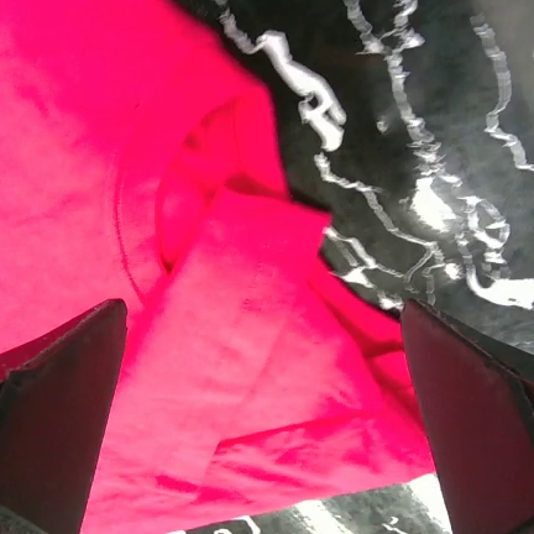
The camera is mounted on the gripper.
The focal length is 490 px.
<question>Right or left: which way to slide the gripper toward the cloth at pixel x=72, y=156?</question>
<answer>left</answer>
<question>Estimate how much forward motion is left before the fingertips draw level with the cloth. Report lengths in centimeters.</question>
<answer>8.7</answer>
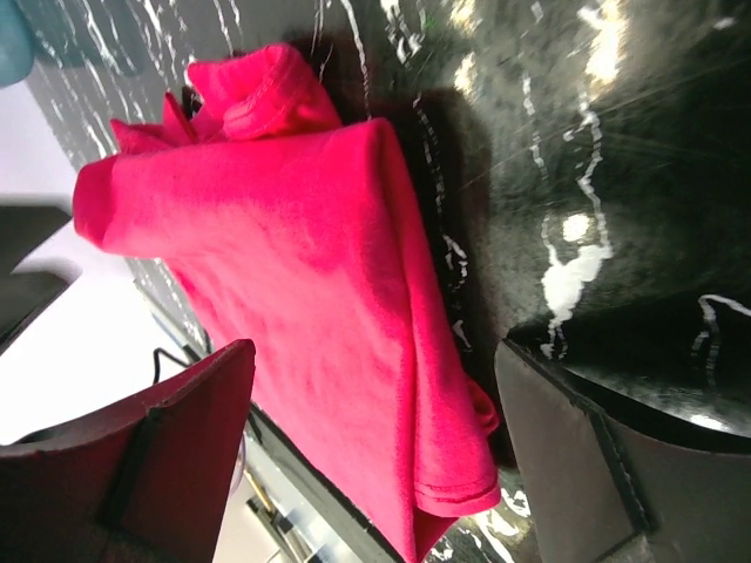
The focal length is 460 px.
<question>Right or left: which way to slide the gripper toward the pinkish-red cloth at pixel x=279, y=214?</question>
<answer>left</answer>
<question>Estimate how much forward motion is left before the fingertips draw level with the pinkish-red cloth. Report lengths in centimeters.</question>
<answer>2.9</answer>
